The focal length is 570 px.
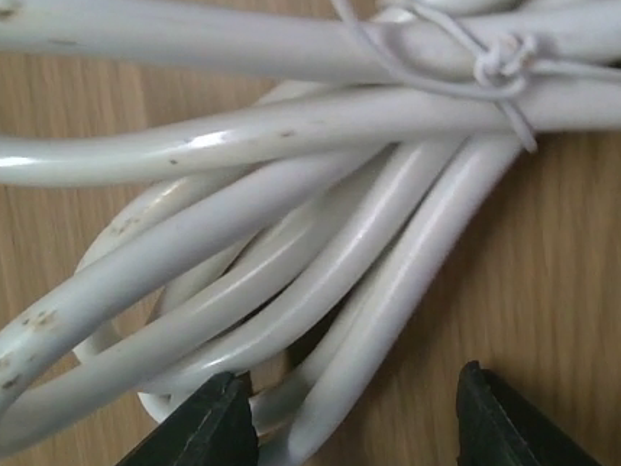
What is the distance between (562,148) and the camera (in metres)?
0.09

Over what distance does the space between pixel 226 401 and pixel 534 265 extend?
0.05 metres

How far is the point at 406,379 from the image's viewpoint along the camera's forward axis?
0.324ft

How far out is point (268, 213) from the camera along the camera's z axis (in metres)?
0.07

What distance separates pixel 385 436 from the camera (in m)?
0.10

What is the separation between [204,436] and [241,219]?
2.7cm

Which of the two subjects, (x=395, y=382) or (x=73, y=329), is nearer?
(x=73, y=329)

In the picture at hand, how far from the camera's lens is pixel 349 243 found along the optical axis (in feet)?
0.26

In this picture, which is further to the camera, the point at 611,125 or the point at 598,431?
the point at 598,431

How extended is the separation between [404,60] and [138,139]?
3.4cm

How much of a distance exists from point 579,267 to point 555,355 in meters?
0.01

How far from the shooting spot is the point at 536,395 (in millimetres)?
91

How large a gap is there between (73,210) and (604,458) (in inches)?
4.29

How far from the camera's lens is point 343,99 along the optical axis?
0.224 feet

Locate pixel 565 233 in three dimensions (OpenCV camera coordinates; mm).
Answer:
(40, 0, 87)

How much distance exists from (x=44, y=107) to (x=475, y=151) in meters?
0.09

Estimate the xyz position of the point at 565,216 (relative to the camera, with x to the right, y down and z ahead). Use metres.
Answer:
(0.040, -0.003, 0.086)

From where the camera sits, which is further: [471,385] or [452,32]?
[471,385]

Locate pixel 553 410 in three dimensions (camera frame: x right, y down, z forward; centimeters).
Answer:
(4.0, 2.9, 9.0)

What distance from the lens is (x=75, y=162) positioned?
0.07m

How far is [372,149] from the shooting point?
0.07 meters
